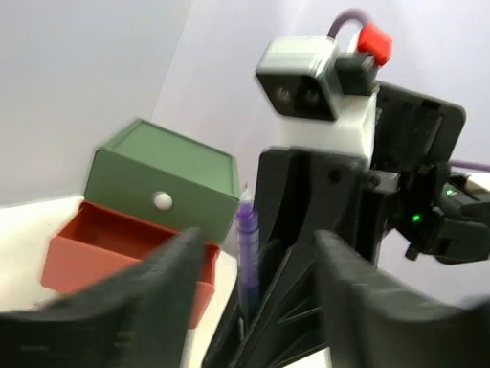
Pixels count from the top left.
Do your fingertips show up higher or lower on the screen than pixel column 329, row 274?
higher
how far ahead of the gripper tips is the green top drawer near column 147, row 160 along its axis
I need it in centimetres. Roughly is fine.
25 centimetres
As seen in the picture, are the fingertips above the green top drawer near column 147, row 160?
no
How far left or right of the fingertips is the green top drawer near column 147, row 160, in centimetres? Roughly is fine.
15 centimetres to the left
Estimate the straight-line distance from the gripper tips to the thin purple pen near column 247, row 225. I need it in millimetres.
11 millimetres
